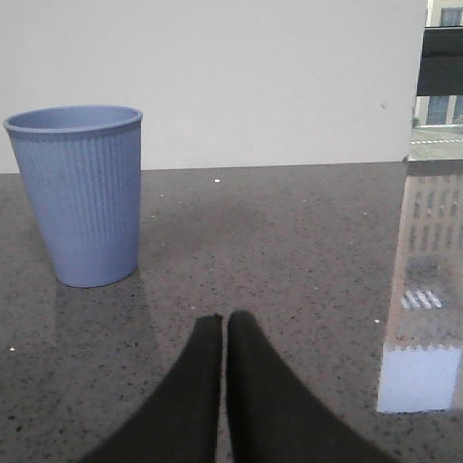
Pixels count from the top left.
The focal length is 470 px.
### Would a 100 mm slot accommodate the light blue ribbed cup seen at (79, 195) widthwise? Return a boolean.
True

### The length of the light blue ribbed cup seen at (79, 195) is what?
125 mm

